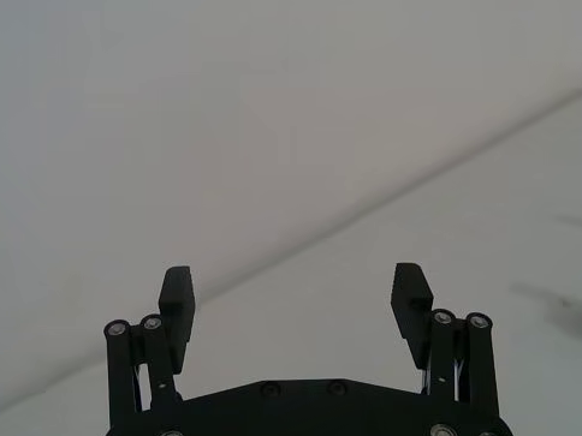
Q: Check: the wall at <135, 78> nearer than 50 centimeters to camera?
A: yes
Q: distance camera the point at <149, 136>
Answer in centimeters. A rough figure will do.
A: About 31 centimeters.
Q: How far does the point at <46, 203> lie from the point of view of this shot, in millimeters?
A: Roughly 304 millimeters from the viewpoint.
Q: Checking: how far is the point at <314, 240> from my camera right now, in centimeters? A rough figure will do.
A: Its depth is about 43 centimeters.
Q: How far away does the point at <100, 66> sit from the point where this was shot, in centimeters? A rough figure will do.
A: I'd say 28 centimeters.
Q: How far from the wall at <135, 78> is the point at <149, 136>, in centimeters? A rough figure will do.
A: Straight line: 4 centimeters.
